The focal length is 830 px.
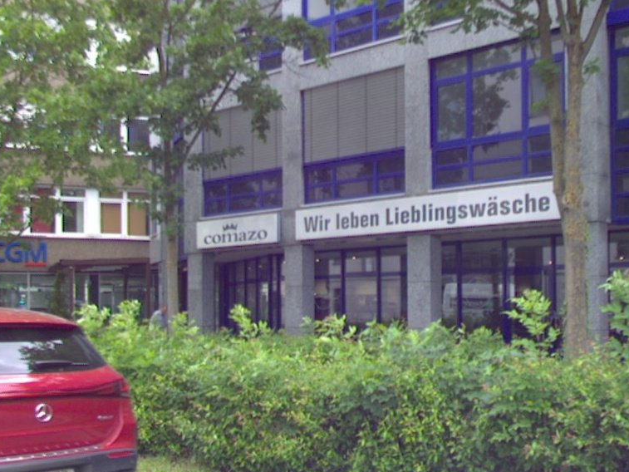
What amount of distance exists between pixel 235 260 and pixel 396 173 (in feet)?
30.5

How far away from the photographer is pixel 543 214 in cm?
1581

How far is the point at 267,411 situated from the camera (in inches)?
277

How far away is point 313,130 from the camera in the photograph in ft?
66.5

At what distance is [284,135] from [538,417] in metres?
16.0

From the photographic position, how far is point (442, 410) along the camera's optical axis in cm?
584

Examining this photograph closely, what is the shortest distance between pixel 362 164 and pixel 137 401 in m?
14.9

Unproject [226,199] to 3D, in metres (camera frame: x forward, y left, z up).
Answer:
(22.35, 2.34, 0.93)

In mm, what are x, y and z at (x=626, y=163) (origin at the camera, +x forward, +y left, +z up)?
(15630, -5864, 1327)

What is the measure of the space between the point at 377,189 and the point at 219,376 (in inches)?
481

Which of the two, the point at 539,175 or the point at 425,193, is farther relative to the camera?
the point at 425,193

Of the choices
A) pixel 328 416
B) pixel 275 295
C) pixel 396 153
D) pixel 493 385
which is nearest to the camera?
pixel 493 385

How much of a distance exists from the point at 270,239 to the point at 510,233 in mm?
5916

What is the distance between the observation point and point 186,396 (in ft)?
16.5

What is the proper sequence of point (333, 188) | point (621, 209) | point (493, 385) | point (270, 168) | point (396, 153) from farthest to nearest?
point (270, 168) > point (333, 188) > point (396, 153) > point (621, 209) > point (493, 385)

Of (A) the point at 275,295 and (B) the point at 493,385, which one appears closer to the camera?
(B) the point at 493,385

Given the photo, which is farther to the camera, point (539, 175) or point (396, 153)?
point (396, 153)

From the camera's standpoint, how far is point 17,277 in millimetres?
31931

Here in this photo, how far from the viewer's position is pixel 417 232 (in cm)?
1789

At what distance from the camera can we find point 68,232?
36.4 metres

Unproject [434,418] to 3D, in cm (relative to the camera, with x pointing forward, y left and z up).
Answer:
(590, -86, -128)

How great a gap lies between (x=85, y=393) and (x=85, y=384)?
0.05m

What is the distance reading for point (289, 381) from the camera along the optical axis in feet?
22.5
